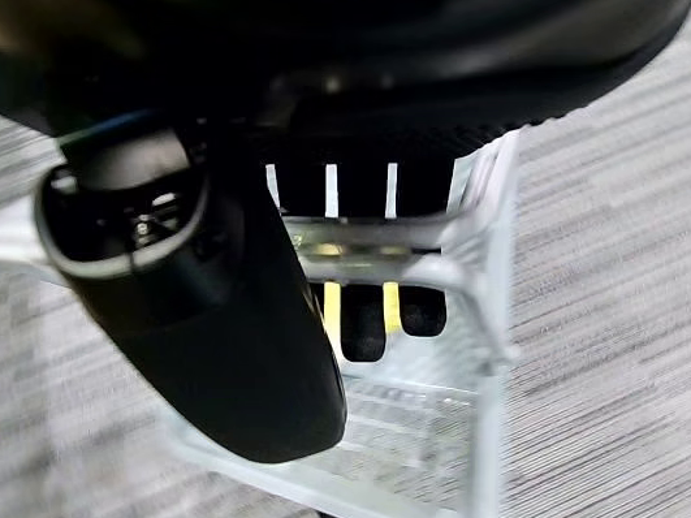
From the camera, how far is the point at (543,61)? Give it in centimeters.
5.0 centimeters
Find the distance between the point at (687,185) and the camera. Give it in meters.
0.733 meters
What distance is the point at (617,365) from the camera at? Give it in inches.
23.4 inches
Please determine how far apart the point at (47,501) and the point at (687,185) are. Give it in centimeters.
121.4 centimeters
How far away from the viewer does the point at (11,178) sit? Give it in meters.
0.958 meters
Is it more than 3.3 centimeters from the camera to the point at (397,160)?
Yes
